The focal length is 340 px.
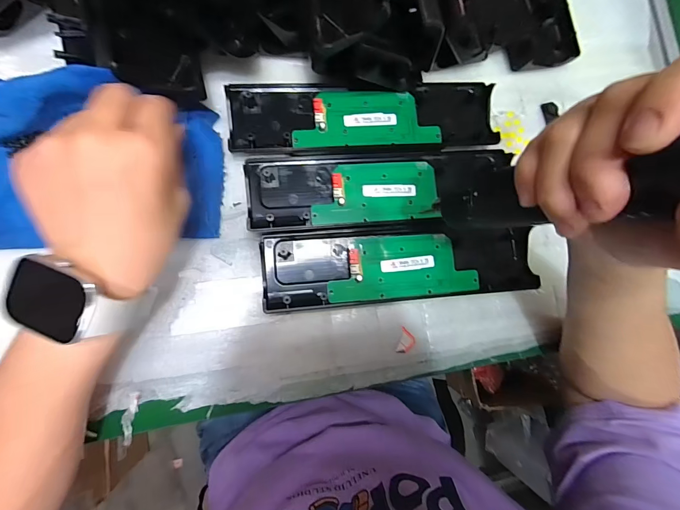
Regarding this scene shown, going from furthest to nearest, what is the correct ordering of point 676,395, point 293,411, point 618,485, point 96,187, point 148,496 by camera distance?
point 148,496 → point 293,411 → point 676,395 → point 618,485 → point 96,187

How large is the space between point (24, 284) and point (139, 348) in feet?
0.36

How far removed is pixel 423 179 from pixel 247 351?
22.0cm

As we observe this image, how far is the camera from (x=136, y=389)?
283 mm

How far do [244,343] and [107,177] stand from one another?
168mm

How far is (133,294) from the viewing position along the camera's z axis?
20.0 cm

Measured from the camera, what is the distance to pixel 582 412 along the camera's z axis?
11.57 inches

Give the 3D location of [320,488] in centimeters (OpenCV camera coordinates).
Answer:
(-1.6, 19.2, 28.2)

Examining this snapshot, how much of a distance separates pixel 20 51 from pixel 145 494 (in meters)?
1.16

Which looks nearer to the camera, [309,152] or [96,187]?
[96,187]

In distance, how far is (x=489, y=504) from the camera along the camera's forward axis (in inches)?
9.76

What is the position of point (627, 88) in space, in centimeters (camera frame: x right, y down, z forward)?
(10.3, -5.9, 12.2)

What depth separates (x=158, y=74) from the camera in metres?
0.26

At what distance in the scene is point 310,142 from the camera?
1.007 ft

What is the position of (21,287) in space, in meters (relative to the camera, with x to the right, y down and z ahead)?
(-0.169, 0.017, 0.181)

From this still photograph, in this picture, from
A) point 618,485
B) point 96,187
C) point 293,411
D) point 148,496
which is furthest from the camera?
point 148,496

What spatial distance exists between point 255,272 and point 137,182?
0.13 m

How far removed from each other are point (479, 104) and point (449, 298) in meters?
0.19

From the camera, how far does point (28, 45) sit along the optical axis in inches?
11.74

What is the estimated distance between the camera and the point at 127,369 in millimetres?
272

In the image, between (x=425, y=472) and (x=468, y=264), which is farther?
(x=468, y=264)

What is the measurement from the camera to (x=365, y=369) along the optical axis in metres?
0.31

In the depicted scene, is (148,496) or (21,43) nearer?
(21,43)
